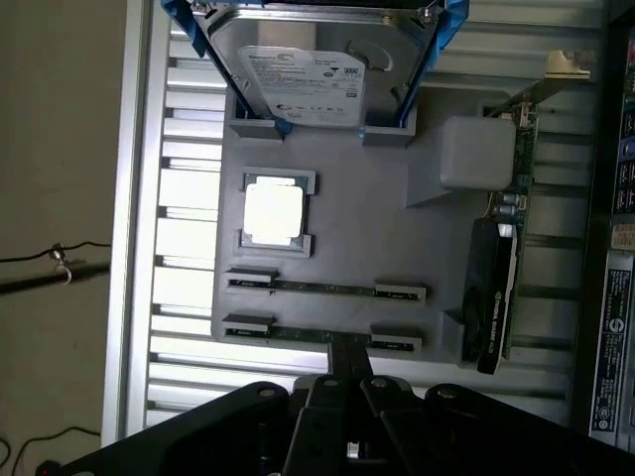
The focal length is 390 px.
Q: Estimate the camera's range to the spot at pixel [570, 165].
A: approx. 29.6 centimetres
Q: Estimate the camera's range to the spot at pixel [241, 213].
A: approx. 30.3 centimetres
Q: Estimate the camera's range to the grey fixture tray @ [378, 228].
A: approx. 29.7 centimetres
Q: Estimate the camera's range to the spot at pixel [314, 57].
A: approx. 18.2 centimetres
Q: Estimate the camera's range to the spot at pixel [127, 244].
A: approx. 31.6 centimetres
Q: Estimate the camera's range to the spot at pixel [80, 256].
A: approx. 55.0 centimetres
